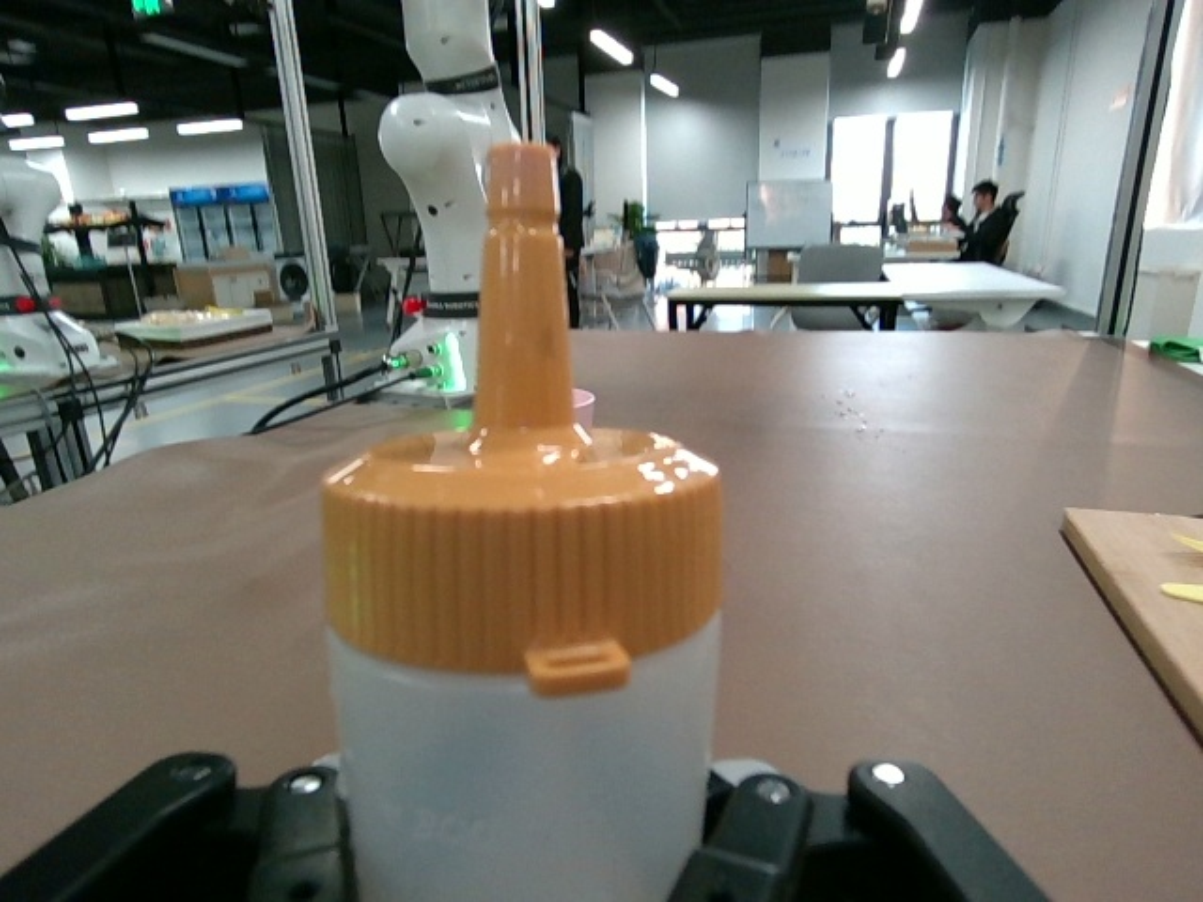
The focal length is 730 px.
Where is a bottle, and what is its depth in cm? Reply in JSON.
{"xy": [523, 562], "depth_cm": 6.6}
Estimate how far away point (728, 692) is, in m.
0.370
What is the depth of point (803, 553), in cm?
52.3
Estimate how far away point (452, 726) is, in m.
0.069
